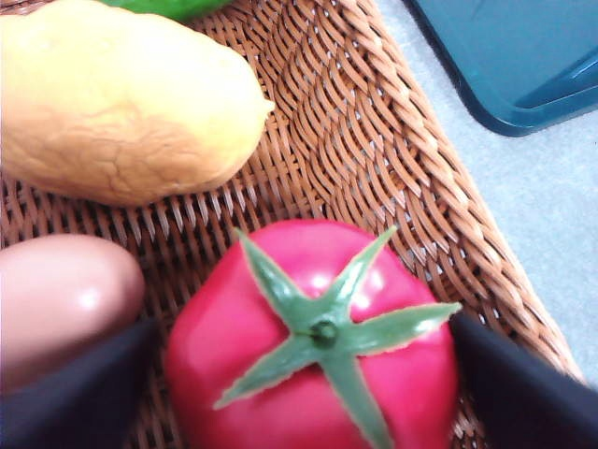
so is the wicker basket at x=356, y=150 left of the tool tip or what No
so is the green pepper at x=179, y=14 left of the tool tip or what Yes
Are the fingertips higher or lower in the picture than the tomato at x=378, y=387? Higher
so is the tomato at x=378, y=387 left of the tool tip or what No
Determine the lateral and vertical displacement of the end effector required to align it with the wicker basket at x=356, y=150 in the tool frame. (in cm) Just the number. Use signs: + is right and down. 1.8, -4.1
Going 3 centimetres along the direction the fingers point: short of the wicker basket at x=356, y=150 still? Yes
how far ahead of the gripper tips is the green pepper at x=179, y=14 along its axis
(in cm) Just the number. 8.9
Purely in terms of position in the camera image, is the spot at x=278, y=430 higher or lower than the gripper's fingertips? Lower
